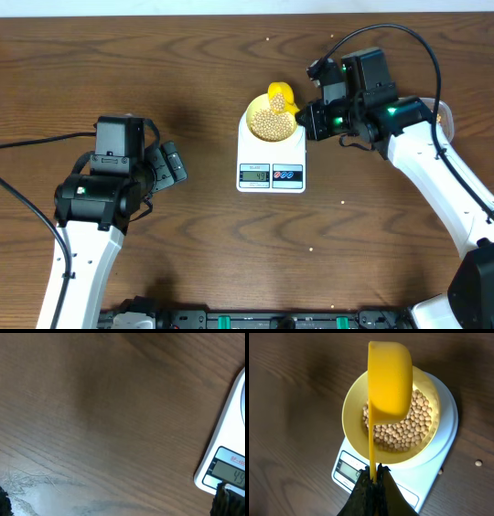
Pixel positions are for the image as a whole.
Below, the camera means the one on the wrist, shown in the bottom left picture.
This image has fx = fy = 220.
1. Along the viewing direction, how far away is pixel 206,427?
30.5 cm
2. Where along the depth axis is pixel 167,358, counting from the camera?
29.6 cm
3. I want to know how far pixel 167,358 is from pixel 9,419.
21.4 cm
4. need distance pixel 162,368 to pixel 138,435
9.4 cm
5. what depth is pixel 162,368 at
29.4 cm
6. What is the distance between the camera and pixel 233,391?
29.6 cm
